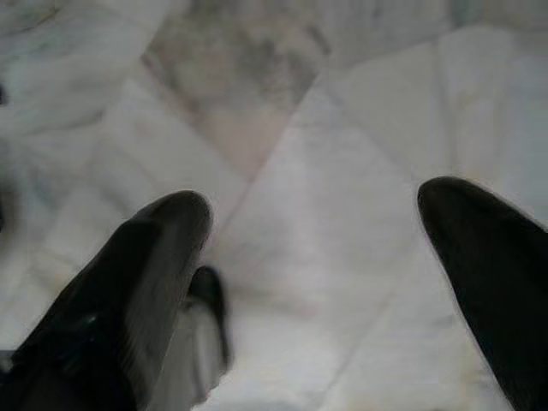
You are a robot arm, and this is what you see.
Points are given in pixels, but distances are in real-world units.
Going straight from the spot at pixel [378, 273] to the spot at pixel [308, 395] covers 26.3 cm.
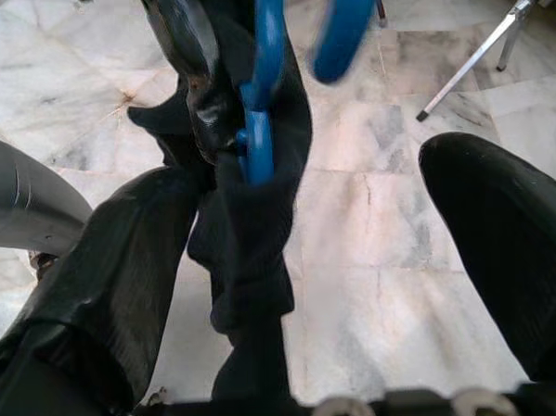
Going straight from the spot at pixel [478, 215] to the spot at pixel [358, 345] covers 82.7 cm.
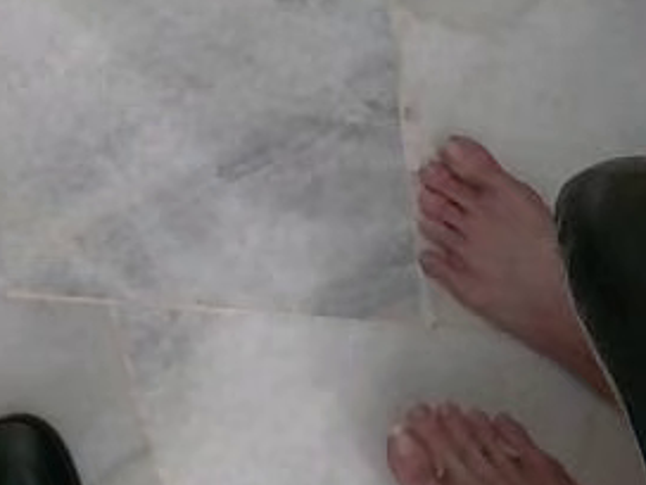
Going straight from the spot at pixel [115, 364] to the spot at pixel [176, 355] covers 4.2 cm.
